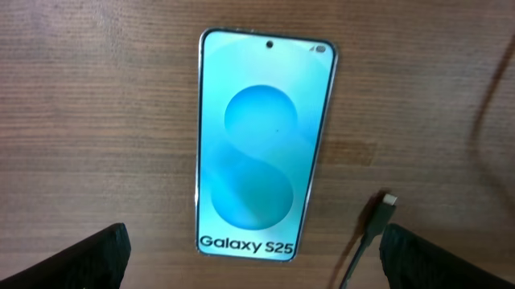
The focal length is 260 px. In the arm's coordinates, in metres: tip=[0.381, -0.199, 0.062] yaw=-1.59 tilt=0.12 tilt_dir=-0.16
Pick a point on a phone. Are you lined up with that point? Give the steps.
Phone: pixel (267, 72)
Spot straight below the gripper: (254, 166)
Gap right in the picture ~ 0.006 m
Gap up in the picture ~ 0.054 m
Picture right, in the arm's axes = (cos(yaw), sin(yaw)) = (cos(-1.59), sin(-1.59)) = (-0.019, -1.000)
Picture up, in the arm's axes = (-sin(yaw), cos(yaw)) = (1.000, -0.019)
Move = gap right * picture right + gap up * picture up = 0.006 * (-0.019, -1.000) + 0.054 * (1.000, -0.019) = (0.054, -0.007) m
Target = tip + move = (0.381, -0.199) + (0.054, -0.007) = (0.435, -0.206) m
Distance to move = sqrt(0.054**2 + (-0.007)**2) = 0.054 m
Lined up (within 0.02 m)? 0.054 >= 0.02, so no
